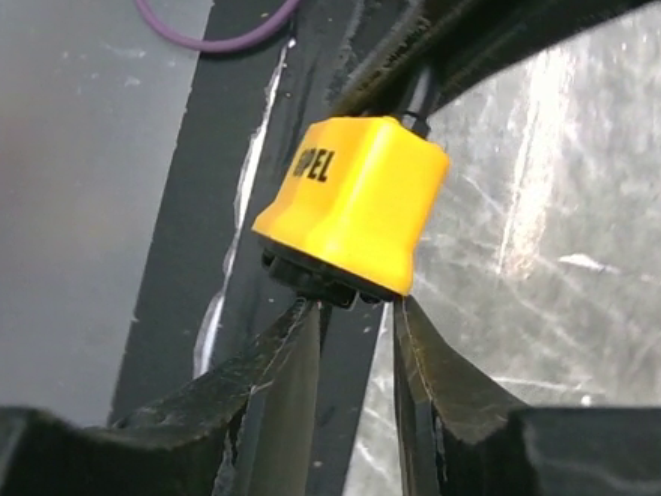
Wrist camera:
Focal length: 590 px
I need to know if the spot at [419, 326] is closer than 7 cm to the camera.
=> no
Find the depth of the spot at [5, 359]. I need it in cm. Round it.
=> Estimated at 39 cm.
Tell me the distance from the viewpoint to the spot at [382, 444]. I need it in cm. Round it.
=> 37 cm.
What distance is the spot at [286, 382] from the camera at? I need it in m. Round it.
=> Its depth is about 0.10 m.
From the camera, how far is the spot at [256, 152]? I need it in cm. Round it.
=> About 39 cm from the camera.
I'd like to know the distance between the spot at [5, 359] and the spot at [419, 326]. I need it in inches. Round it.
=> Just about 14 in.
